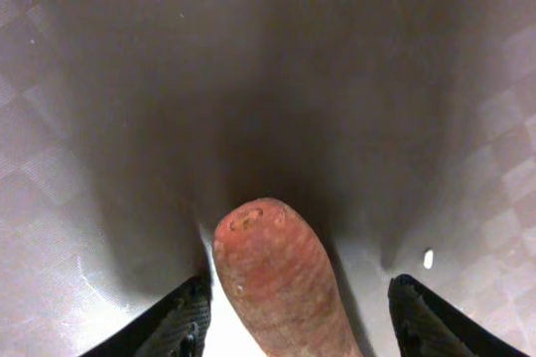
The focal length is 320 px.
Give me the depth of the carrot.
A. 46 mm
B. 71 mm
B. 71 mm
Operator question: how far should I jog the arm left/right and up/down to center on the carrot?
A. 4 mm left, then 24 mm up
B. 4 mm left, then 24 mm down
A. 4 mm left, then 24 mm up
